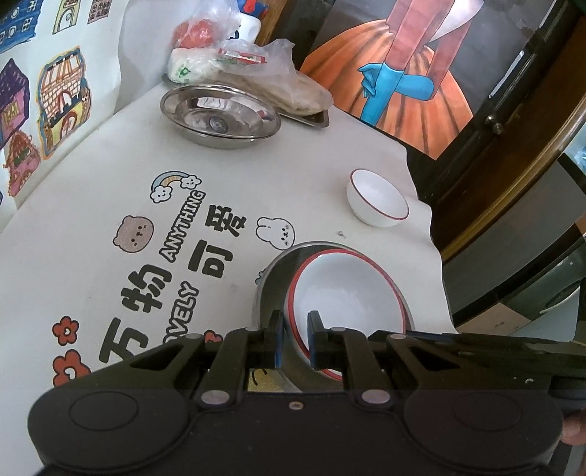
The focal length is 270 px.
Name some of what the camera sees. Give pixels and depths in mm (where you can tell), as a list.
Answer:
- red-rimmed white plate (347, 293): 190 mm
- steel plates (219, 115): 347 mm
- small white bowl (377, 201)
- grey metal dish (273, 278): 169 mm

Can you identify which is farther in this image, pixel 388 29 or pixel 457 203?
pixel 457 203

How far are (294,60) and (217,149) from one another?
60.7cm

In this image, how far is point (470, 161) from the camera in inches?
34.95

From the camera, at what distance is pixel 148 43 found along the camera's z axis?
0.273m

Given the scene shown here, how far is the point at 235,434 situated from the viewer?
4.6 centimetres

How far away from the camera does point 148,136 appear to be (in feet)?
0.917

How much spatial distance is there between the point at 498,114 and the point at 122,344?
118.8 centimetres

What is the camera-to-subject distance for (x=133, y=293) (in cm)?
17.8

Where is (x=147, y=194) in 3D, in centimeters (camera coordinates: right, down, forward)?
(-14.3, -5.6, 23.4)

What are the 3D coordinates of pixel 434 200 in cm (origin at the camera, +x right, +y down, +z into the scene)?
(60.6, -22.4, 106.9)

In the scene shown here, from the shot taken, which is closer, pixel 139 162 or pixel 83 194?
pixel 83 194

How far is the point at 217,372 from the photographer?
0.071 meters

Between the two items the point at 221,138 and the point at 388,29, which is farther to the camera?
the point at 388,29

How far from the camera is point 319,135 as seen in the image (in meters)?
0.439

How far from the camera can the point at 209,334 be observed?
18.8 cm

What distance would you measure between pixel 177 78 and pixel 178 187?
0.240 metres

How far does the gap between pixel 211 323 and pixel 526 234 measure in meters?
0.904
